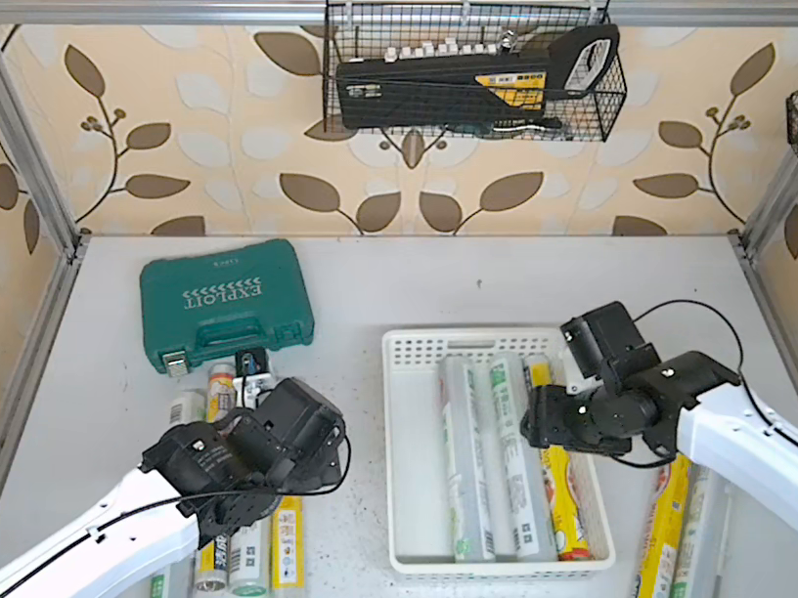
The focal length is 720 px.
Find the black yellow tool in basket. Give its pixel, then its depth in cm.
(516, 83), 82.9 cm
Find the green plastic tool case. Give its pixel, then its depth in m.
(182, 298), 1.084 m
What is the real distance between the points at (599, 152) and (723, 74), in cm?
19.7
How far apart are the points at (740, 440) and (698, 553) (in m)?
0.367
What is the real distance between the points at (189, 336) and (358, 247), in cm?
34.1
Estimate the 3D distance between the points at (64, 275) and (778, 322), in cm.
120.2
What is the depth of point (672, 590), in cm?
83.0
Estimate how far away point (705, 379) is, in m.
0.601
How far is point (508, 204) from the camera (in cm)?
120.8
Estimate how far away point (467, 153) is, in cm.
113.4
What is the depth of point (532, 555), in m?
0.850
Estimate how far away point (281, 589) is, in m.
0.839
